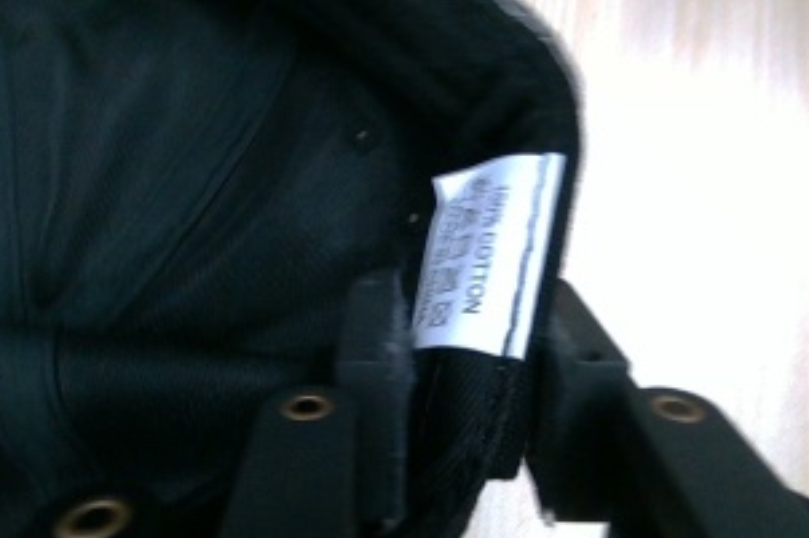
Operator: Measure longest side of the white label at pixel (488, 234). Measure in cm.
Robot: 3.0 cm
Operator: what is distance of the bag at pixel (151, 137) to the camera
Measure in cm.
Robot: 14.5 cm
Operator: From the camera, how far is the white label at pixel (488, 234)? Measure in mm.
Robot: 88 mm
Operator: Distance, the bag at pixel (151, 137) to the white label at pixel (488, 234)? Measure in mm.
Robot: 100 mm
